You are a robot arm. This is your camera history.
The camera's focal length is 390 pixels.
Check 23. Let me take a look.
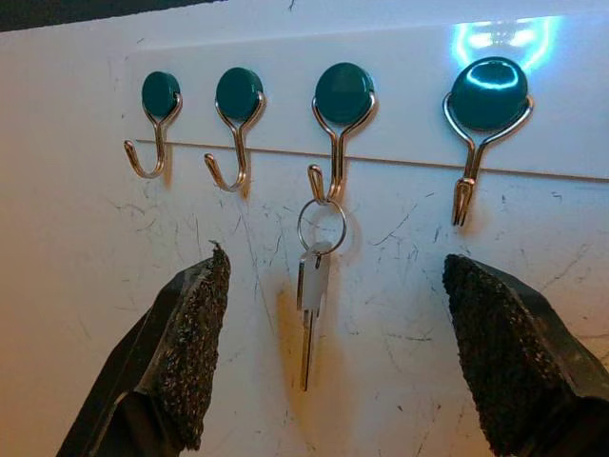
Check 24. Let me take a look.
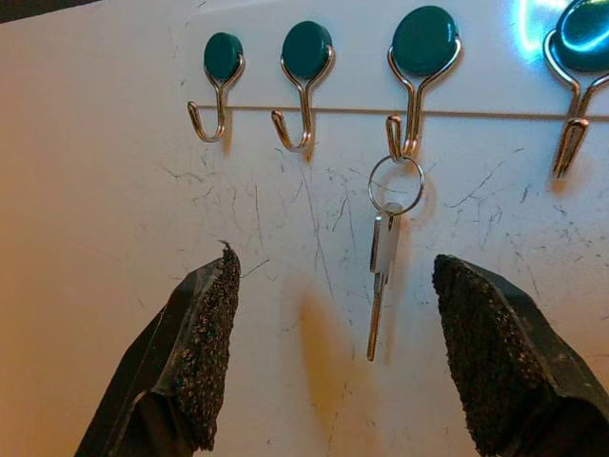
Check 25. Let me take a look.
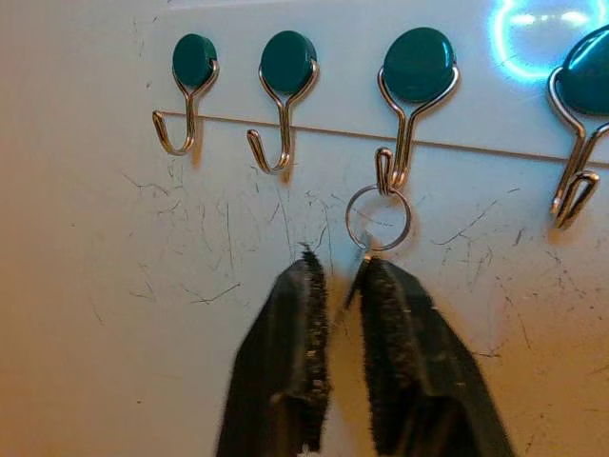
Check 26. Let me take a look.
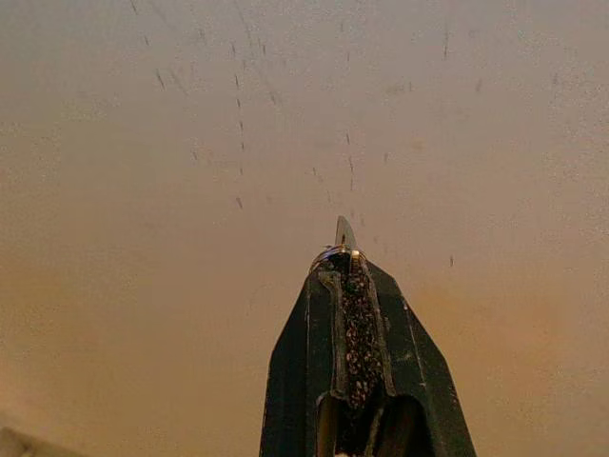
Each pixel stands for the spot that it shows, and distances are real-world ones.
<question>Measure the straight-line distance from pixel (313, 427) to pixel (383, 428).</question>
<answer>1.4 cm</answer>
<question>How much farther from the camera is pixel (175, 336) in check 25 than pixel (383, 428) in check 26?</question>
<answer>11.0 cm</answer>
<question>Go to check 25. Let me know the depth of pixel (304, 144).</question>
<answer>12.7 cm</answer>
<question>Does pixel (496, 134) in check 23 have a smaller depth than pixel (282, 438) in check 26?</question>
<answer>no</answer>
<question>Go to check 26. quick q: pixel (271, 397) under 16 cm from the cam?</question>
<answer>yes</answer>
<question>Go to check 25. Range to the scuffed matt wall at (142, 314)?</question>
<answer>18.7 cm</answer>
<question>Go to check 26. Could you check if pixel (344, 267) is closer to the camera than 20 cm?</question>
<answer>yes</answer>
